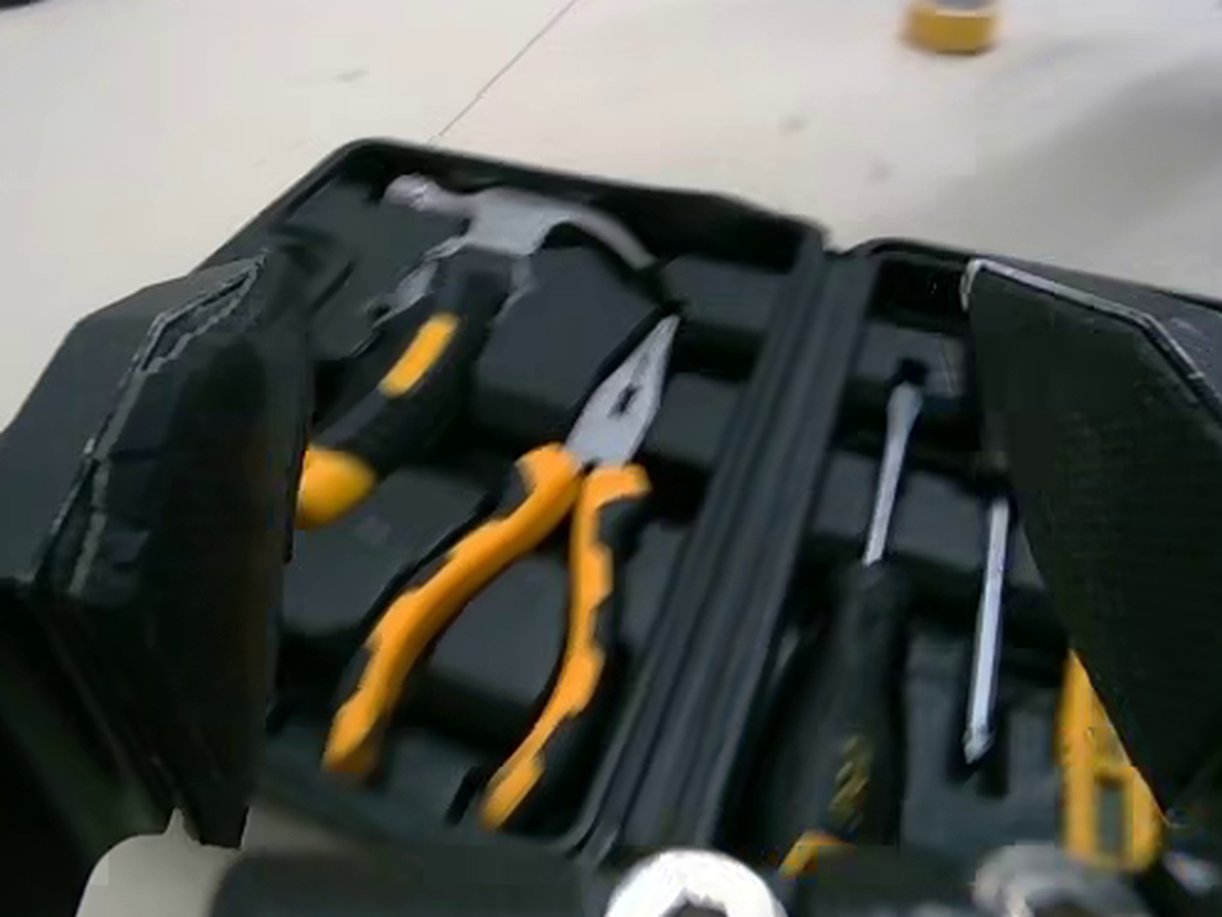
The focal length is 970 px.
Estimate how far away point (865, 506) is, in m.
0.243
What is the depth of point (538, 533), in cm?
23.3
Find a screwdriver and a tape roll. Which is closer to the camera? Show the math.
Screwdriver: pixel (846, 777), depth ~ 18.7 cm
Tape roll: pixel (952, 20), depth ~ 49.8 cm
Comparison: 18.7 < 49.8
Closer to the camera: screwdriver
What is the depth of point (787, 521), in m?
0.234
